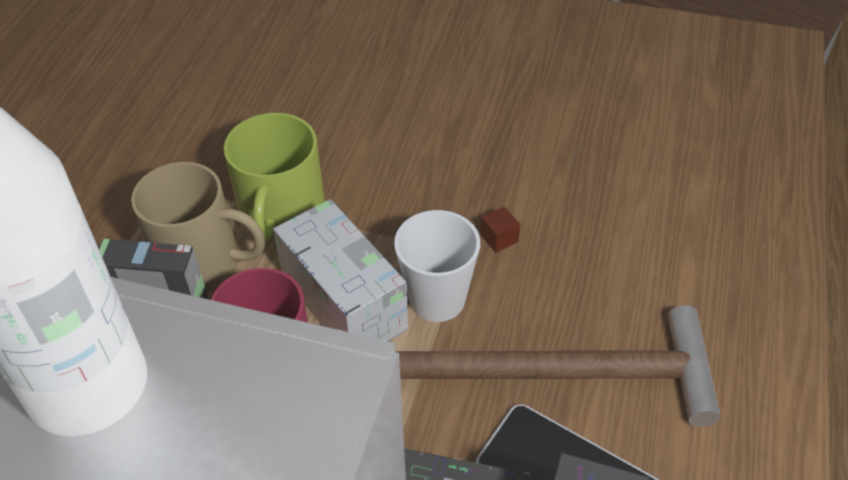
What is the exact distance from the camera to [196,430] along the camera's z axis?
452 mm

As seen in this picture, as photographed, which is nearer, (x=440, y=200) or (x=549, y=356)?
(x=549, y=356)

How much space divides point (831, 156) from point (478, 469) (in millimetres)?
1815

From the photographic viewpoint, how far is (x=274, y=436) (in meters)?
0.450

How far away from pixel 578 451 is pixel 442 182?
0.340 m

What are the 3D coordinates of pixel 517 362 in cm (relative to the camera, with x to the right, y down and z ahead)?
(8.2, 10.8, 83.2)

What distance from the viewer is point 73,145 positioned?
1051 mm

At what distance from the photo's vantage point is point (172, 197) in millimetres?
915

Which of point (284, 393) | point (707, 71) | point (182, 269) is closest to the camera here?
point (284, 393)

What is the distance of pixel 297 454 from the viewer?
44.4 cm

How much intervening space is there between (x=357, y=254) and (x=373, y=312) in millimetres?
57

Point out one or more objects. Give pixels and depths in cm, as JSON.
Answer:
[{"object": "box", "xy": [342, 274], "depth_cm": 83.4}, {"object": "cup", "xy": [437, 253], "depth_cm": 90.0}]

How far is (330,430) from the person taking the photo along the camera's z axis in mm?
452

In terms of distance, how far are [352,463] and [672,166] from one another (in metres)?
0.679

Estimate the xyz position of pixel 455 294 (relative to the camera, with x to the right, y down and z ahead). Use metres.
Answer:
(0.029, 0.049, 0.855)

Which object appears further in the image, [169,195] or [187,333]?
[169,195]

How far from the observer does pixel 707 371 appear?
2.704 ft

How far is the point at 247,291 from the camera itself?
0.855m
